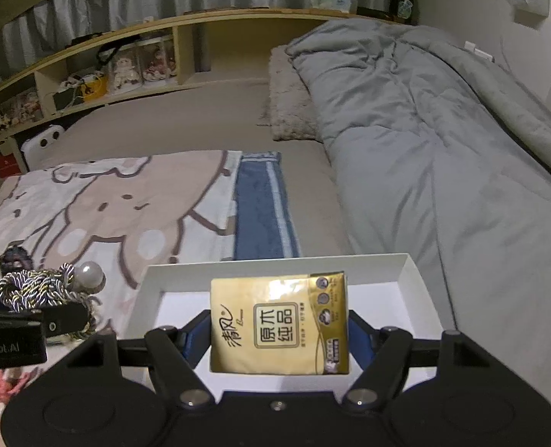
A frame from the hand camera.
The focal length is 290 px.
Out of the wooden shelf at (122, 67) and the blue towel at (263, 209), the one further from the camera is the wooden shelf.
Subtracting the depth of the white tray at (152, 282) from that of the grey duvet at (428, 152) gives 8.1 cm.
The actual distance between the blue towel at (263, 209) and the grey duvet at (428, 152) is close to 28.4 cm.
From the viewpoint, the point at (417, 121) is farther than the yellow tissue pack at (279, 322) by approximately 34.6 cm.
